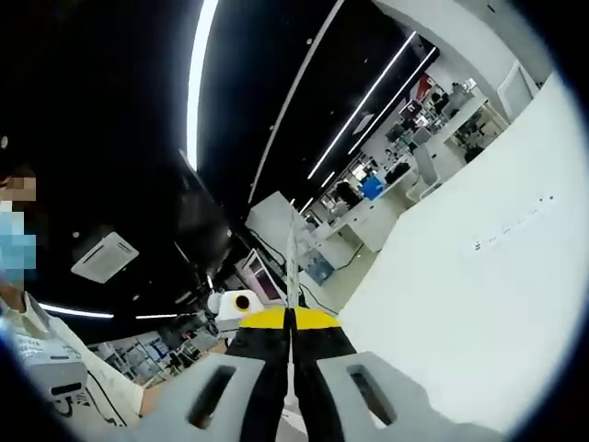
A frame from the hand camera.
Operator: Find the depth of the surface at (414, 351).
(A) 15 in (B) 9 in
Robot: B
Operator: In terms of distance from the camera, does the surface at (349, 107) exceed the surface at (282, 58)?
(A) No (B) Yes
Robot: B
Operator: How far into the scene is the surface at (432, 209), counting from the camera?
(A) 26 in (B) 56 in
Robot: A
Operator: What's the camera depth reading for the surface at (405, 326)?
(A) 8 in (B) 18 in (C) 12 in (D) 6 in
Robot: C
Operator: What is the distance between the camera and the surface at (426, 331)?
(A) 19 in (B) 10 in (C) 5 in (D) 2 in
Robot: B
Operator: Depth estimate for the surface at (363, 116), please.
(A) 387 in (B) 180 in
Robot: B
